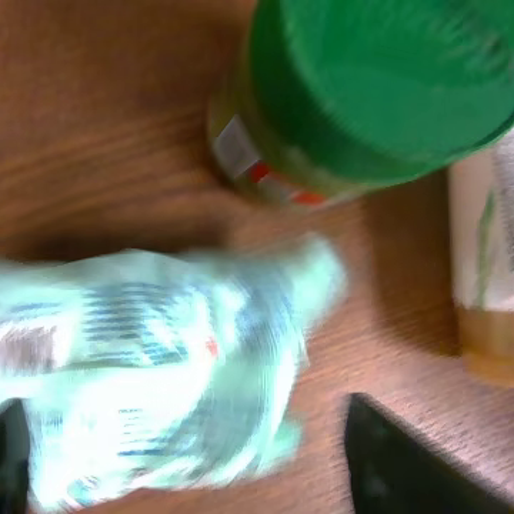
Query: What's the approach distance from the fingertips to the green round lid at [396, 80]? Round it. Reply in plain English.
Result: 4cm along the approach axis.
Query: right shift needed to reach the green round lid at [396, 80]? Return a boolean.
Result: True
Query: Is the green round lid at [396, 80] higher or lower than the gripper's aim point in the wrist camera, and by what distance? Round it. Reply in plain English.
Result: Approximately 6cm up.
